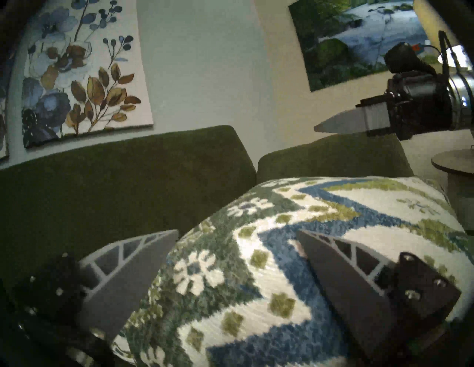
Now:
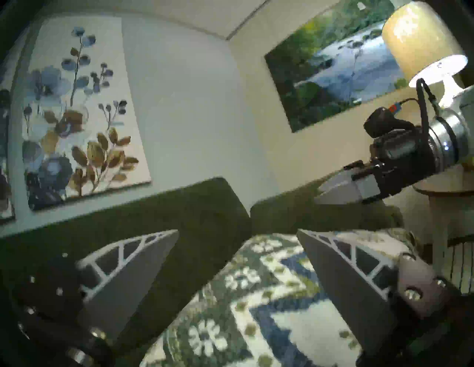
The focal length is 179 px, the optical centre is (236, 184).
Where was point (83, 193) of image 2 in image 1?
[80, 131]
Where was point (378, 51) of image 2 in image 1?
[408, 23]
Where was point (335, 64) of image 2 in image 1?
[364, 25]
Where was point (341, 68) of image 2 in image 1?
[370, 31]
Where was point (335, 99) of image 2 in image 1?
[361, 61]
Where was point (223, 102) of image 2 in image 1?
[238, 48]
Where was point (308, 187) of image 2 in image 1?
[326, 141]
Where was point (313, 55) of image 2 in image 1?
[341, 12]
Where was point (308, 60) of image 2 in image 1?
[336, 17]
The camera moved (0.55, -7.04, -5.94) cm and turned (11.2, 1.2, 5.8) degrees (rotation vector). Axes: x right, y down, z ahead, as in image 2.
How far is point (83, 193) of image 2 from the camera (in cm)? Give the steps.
Same point in image 1: (80, 131)
Lens distortion: too large to triangulate
Depth by eye ≈ 75.6 cm
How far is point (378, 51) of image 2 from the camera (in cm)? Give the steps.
Same point in image 1: (408, 23)
Lens distortion: too large to triangulate
Depth by eye ≈ 98.3 cm
